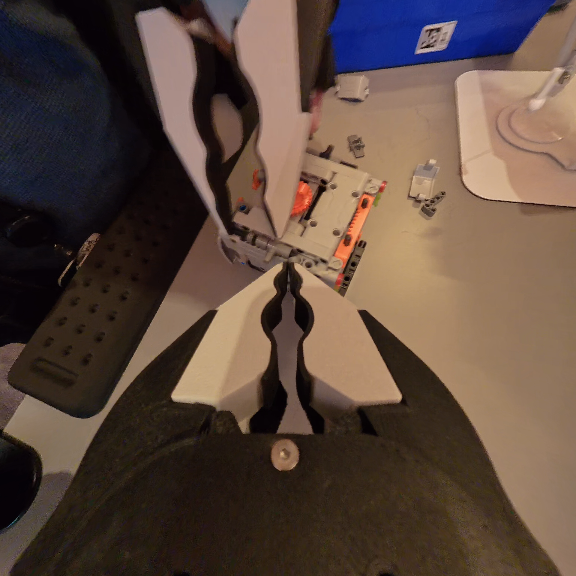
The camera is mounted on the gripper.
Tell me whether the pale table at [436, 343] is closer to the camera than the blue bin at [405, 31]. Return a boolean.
True
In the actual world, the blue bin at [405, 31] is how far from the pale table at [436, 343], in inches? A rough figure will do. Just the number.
16
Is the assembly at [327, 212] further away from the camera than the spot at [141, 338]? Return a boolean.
False
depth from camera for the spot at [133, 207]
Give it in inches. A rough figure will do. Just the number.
11
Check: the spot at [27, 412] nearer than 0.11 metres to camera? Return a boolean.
False
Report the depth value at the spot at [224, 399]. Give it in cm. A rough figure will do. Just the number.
6
